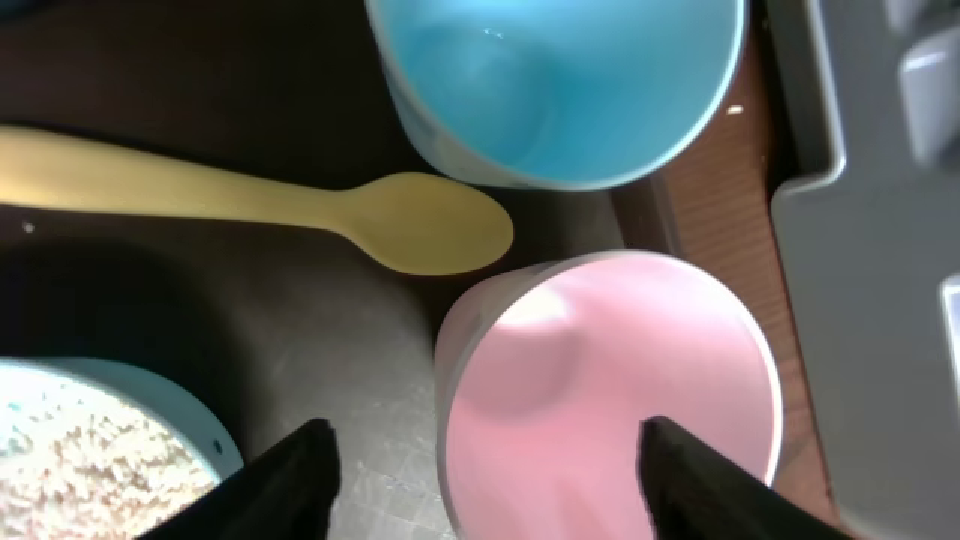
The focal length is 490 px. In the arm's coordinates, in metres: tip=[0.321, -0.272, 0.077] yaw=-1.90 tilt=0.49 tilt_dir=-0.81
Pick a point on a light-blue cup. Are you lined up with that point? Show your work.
Light-blue cup: at (558, 92)
Spot straight below the gripper: (427, 361)
Gap right in the picture ≈ 0.041 m
Gap up in the picture ≈ 0.091 m
Picture right, in the arm's axes = (cos(yaw), sin(yaw)) = (cos(-1.90), sin(-1.90)) = (-0.323, -0.946)
Picture up, in the arm's axes = (-sin(yaw), cos(yaw)) = (0.946, -0.323)
Move = gap right × picture right + gap up × picture up = 0.041 × (-0.323, -0.946) + 0.091 × (0.946, -0.323) = (0.073, -0.068) m
Target = tip + move = (0.321, -0.272) + (0.073, -0.068) = (0.394, -0.340) m
Distance to move = √(0.073² + (-0.068)²) = 0.100 m
Lined up (within 0.02 m)? 0.100 ≥ 0.02, so no
